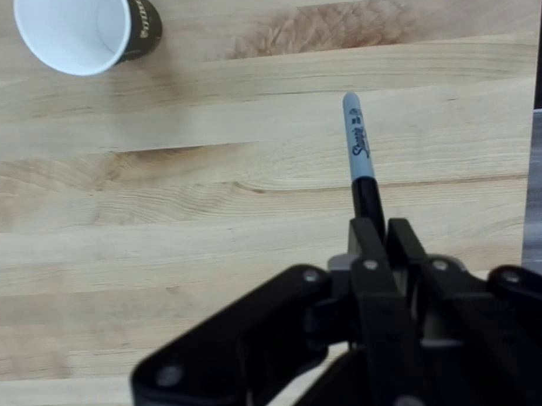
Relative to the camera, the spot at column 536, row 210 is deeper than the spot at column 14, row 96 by 87.8 centimetres.
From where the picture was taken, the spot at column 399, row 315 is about 9.4 centimetres away.
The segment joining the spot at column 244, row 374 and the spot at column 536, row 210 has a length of 154.9 centimetres.
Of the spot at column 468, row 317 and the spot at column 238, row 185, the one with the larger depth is the spot at column 238, row 185.
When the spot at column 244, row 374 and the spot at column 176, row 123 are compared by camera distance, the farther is the spot at column 176, row 123.
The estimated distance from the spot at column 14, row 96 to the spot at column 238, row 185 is 25.5 centimetres.
